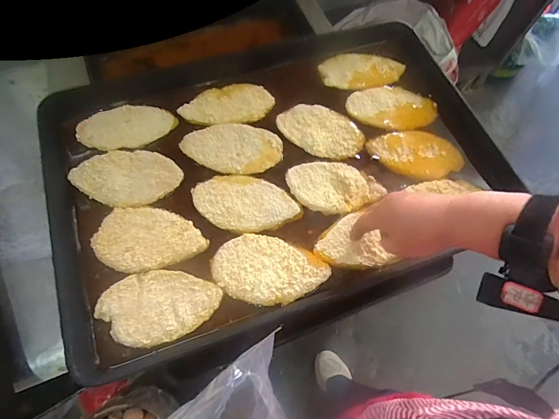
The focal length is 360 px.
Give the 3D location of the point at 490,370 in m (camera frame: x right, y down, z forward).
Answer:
(0.660, 0.504, 1.127)

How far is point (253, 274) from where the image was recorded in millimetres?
452

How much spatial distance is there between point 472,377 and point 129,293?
1.147 meters

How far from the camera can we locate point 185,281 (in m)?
0.451

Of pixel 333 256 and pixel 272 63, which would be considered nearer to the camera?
pixel 333 256

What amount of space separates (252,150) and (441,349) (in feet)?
3.396

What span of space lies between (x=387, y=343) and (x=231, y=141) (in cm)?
98.1

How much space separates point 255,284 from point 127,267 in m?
0.161

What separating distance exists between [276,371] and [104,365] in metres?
0.816

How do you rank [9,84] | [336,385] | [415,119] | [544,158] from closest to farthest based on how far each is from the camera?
[415,119], [9,84], [336,385], [544,158]

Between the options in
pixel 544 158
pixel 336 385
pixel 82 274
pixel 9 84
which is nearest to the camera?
pixel 82 274

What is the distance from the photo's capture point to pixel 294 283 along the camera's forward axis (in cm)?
45.0

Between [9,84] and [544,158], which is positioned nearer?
[9,84]

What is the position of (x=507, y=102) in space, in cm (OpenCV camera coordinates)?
(105.5, -49.5, 166.7)

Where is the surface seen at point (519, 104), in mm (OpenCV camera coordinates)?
(1111, -486, 1667)

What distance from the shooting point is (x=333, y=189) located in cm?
51.0

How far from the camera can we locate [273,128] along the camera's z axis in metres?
0.551

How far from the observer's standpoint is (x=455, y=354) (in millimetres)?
1178

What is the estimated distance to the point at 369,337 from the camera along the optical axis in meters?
1.222

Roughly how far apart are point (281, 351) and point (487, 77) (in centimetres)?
141.7

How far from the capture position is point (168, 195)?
502mm

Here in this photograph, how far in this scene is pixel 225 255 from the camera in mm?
463

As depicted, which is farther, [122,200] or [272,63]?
[272,63]
